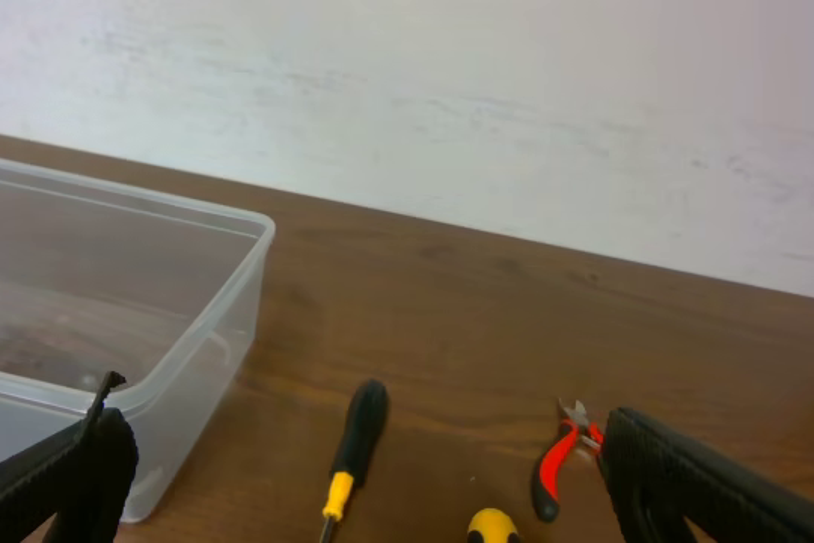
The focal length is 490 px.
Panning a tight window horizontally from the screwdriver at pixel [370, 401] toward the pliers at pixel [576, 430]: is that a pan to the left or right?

Right

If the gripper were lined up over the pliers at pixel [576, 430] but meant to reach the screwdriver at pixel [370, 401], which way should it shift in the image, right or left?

Left

